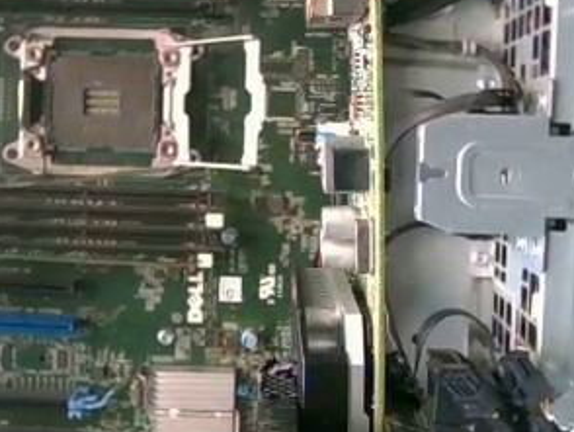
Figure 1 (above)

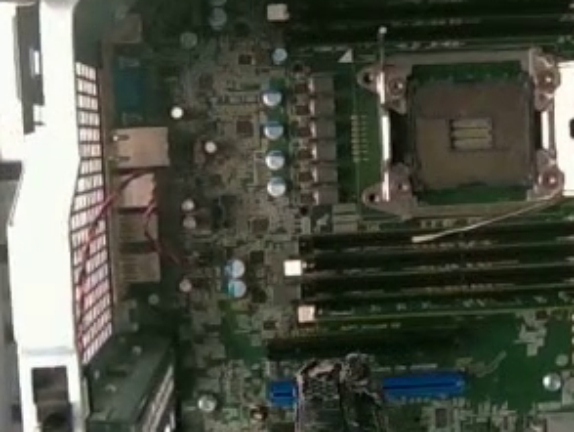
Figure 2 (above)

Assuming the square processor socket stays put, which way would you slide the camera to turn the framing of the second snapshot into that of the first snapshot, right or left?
right

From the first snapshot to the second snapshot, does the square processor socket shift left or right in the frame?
right

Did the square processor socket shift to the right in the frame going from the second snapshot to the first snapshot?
no

